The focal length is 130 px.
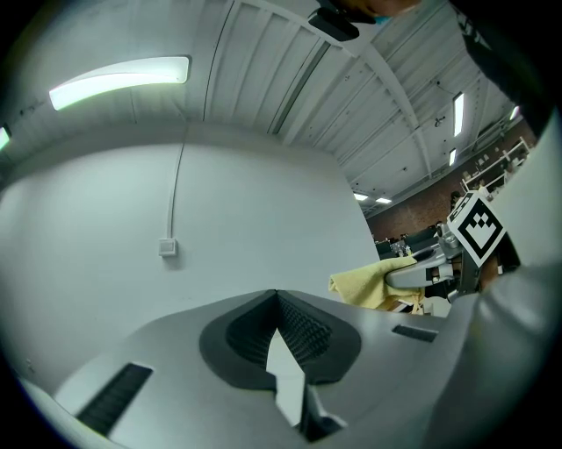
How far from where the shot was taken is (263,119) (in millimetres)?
1116

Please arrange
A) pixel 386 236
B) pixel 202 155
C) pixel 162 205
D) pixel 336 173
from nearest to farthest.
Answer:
pixel 162 205, pixel 202 155, pixel 336 173, pixel 386 236

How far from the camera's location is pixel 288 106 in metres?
1.030

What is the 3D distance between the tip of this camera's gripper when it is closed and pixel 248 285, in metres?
0.636

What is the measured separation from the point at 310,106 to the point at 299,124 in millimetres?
191

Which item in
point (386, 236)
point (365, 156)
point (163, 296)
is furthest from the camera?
point (386, 236)

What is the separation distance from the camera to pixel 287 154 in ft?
4.040

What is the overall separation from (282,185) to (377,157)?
2.131 metres

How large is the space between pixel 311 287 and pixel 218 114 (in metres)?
1.624

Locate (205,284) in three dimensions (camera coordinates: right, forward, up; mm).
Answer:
(-361, 573, -294)

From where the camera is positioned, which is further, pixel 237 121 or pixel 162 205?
pixel 237 121

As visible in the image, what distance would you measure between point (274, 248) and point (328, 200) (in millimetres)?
773

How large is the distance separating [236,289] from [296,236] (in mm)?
508

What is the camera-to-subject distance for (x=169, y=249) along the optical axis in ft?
1.732

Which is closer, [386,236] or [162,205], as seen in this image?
[162,205]

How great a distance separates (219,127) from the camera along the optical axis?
98.8cm

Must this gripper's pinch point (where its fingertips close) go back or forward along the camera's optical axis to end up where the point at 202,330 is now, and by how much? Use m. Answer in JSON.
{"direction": "back", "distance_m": 0.059}

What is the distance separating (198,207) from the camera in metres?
0.690

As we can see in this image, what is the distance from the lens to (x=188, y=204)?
669 millimetres

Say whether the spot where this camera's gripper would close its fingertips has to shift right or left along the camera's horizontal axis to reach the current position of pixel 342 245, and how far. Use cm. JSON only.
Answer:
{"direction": "right", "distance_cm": 54.9}

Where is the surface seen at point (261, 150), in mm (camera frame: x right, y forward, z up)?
(-161, 1092, 673)

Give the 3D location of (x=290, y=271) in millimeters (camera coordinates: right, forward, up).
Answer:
(68, 792, -287)

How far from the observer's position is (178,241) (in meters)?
0.585

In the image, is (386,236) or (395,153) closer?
(395,153)

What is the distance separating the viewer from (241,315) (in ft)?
0.226

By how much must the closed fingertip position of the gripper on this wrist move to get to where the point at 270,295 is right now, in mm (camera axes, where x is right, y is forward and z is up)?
(-15, -13, -3)

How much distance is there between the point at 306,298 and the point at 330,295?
0.942m
